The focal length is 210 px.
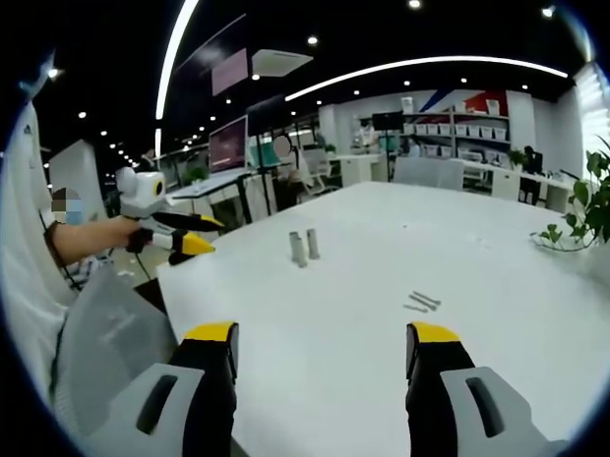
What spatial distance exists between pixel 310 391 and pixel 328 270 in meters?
0.250

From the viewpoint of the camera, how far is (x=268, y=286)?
38.1 cm

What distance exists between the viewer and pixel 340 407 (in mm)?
152

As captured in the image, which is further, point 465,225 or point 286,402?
point 465,225

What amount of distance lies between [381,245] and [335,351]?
0.300 metres

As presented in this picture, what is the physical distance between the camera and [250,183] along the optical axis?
2.178 meters

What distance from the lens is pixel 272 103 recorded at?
1.789m

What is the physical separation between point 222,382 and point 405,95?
652.3cm

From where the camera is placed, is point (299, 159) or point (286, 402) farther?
point (299, 159)

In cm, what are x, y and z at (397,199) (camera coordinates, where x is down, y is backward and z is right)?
(-12.7, -81.6, 39.2)

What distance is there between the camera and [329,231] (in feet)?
1.918

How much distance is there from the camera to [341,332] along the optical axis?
0.254m

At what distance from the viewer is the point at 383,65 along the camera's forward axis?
121.36 inches

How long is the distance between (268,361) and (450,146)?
558.4cm

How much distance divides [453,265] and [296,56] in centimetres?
341.1

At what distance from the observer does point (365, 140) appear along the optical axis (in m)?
4.675

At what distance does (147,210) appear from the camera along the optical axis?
250 mm

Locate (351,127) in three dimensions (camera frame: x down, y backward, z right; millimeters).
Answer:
(-3058, -5641, 1369)

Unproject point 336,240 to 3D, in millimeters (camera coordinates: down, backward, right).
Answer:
(30, -524, 81)

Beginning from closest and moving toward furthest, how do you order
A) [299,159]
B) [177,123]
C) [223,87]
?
[223,87], [299,159], [177,123]

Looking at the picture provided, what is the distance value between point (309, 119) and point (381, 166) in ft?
10.444

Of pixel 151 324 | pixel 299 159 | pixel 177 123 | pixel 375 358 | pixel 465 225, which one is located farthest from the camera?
pixel 177 123
